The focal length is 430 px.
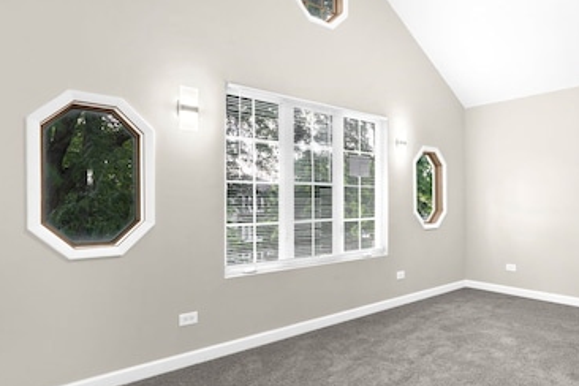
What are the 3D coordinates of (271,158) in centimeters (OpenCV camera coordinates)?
(-12, -31, 405)

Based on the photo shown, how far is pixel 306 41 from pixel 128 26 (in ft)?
5.09

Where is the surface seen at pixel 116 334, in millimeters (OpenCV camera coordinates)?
(-1119, 957, 3201)

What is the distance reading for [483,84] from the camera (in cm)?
518

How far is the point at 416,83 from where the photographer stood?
513cm

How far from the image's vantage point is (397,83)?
16.2 feet

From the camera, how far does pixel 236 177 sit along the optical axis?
12.6 ft

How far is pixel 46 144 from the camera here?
10.1 ft

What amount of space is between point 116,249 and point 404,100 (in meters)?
3.42

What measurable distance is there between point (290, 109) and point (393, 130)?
1398mm

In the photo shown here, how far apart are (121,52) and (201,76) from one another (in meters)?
0.57

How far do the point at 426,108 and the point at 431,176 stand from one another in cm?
91

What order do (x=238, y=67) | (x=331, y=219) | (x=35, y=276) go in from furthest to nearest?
(x=331, y=219) > (x=238, y=67) > (x=35, y=276)

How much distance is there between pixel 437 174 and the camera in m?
5.50

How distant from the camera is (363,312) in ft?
14.8

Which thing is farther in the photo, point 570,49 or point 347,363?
point 570,49

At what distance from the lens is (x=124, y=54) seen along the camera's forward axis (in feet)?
10.7

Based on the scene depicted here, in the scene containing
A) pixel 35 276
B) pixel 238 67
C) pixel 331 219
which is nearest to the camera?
pixel 35 276

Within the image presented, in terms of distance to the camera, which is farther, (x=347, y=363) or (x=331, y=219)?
(x=331, y=219)

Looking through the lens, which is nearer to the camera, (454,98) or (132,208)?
(132,208)

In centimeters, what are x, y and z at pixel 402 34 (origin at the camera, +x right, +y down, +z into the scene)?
(136, -188, 499)

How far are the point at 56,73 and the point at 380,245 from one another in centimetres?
332

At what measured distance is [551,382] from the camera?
106 inches
